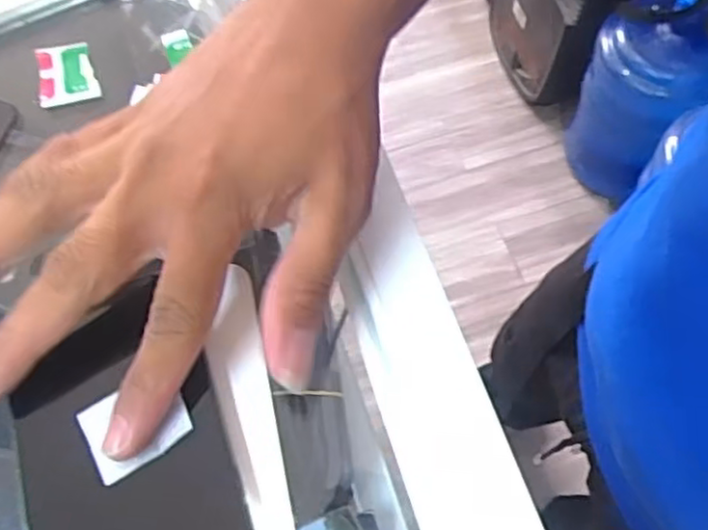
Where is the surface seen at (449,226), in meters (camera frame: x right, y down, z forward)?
(0.206, -0.082, 1.455)

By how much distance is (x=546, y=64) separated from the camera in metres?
1.462

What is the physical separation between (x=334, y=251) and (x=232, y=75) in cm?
7.0

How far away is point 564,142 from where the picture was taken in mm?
1552

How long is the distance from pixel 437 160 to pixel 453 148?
0.053 m

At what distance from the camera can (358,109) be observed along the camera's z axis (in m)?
0.242

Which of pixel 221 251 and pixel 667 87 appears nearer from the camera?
pixel 221 251

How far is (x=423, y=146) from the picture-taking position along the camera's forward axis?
1.542 metres

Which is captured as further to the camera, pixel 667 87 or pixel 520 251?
pixel 520 251

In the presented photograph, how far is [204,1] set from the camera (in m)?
0.593

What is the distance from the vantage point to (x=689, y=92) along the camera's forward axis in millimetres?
1163

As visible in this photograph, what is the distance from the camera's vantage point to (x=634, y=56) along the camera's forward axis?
1213 millimetres

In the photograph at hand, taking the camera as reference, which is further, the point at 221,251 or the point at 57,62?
the point at 57,62

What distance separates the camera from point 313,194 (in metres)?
0.233

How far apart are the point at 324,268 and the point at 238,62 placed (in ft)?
0.258

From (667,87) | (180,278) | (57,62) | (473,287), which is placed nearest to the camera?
(180,278)

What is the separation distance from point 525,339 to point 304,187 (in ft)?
1.644

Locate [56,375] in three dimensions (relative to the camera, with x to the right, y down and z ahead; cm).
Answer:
(-11.5, 4.3, 26.0)

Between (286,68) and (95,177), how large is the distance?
0.254ft

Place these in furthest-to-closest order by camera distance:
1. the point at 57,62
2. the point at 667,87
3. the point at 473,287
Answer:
the point at 473,287 > the point at 667,87 > the point at 57,62

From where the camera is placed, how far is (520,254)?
1.435 m

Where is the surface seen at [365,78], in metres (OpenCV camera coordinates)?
(0.004, -0.068, 0.245)

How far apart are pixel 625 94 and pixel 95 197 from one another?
47.39 inches
